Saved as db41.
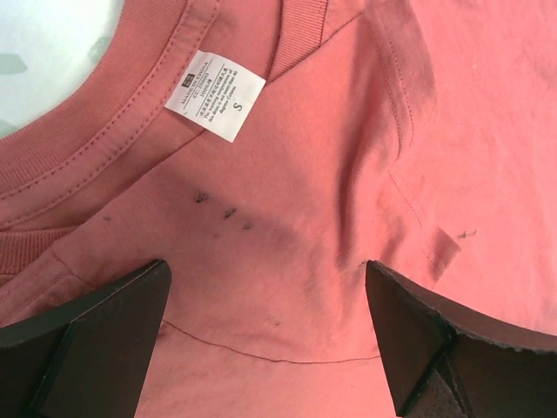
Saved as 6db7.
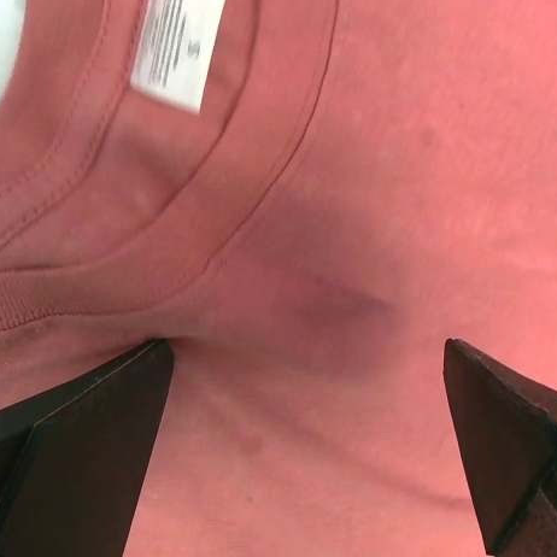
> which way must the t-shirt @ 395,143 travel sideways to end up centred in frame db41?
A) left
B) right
A
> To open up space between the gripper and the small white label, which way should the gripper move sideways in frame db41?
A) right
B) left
A
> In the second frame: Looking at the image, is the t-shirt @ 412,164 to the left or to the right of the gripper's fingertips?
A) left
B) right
B
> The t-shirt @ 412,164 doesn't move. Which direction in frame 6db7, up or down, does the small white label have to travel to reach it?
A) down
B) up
A
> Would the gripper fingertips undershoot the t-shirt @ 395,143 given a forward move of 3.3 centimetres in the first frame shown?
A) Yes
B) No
A
